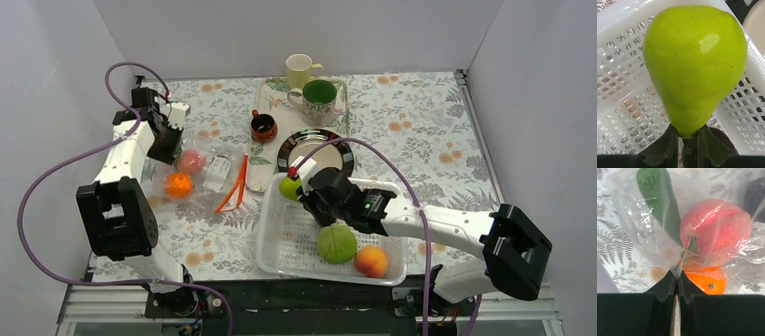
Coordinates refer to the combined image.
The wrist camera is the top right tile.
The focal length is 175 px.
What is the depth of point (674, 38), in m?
0.084
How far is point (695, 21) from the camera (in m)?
0.085
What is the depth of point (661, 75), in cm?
9.4
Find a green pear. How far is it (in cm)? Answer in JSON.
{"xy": [695, 65], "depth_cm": 8.6}
